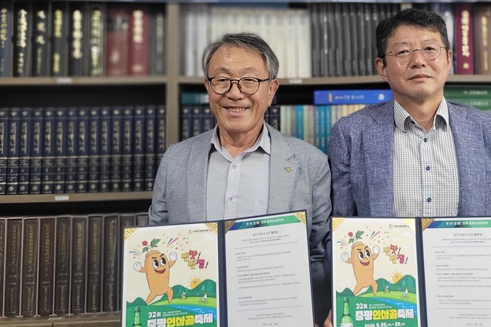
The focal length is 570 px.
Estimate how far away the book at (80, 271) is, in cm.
198.4
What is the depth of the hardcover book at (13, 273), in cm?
196.9
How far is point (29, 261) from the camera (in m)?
1.947
